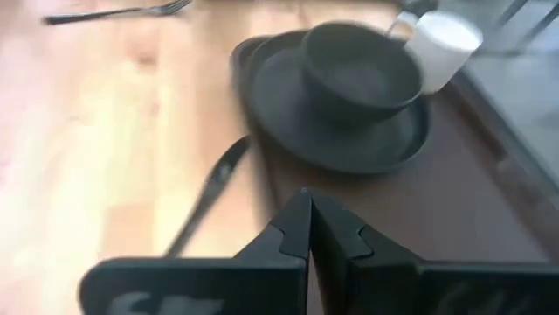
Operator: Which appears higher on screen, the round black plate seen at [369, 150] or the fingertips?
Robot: the round black plate seen at [369, 150]
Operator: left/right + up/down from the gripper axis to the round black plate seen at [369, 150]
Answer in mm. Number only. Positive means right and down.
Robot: 105, 62
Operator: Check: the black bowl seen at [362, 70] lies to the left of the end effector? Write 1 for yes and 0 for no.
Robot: 0
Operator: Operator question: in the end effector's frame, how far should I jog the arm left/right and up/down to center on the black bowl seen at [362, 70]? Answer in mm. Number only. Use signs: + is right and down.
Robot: 105, -29
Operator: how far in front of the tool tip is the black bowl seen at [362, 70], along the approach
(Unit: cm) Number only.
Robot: 31.3
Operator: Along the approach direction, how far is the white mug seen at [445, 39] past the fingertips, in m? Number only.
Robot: 0.318
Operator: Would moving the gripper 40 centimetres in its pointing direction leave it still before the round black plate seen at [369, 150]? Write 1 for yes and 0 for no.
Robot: 0
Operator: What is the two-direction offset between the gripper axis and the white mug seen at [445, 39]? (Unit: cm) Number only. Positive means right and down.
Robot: 21.7, -6.9
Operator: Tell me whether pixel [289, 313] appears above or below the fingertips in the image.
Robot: below
